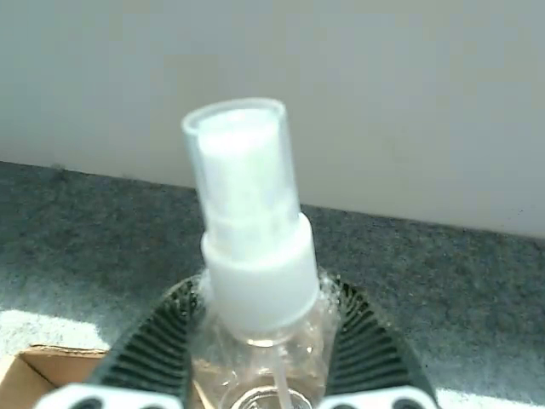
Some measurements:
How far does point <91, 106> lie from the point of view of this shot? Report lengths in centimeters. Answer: Close to 26.2 cm.
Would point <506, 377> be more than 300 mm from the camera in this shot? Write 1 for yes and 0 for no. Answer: 0
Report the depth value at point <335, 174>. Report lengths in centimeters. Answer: It's 26.5 cm away.
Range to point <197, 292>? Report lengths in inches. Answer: Its depth is about 4.3 in.
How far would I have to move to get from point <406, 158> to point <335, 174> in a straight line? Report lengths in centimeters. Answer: My estimate is 4.7 cm.
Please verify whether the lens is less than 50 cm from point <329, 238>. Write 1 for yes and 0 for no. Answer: 1
